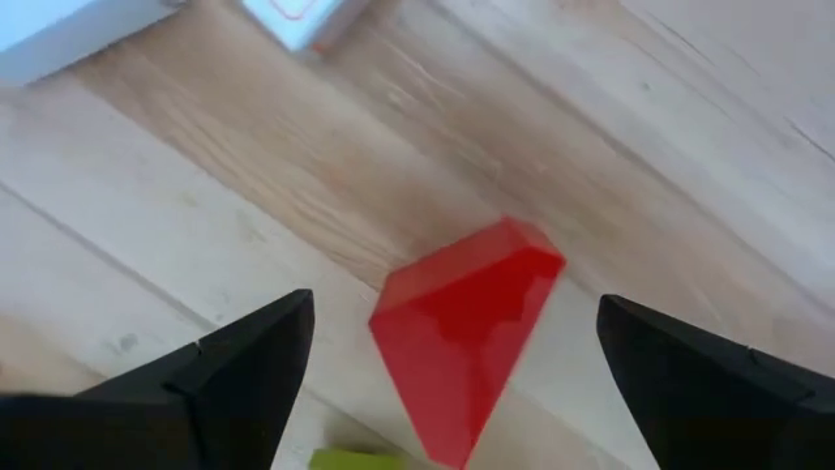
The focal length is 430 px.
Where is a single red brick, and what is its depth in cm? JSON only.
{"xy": [469, 324], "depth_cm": 9.9}
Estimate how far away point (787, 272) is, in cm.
12.4
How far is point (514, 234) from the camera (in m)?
0.111
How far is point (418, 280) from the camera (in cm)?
11.3
